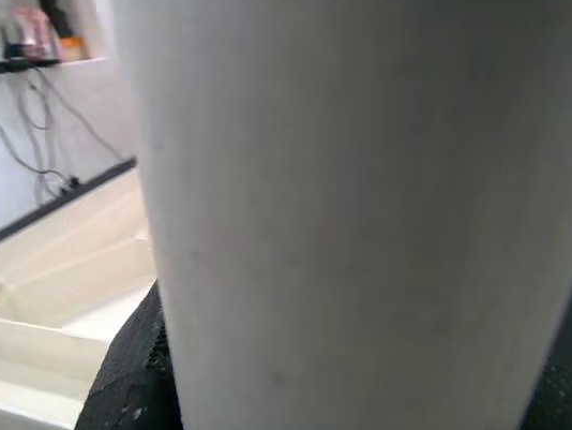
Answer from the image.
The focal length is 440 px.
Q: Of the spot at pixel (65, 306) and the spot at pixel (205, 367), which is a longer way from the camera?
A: spot at pixel (65, 306)
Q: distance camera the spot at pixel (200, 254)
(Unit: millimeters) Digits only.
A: 53
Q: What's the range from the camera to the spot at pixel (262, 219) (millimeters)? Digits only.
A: 49
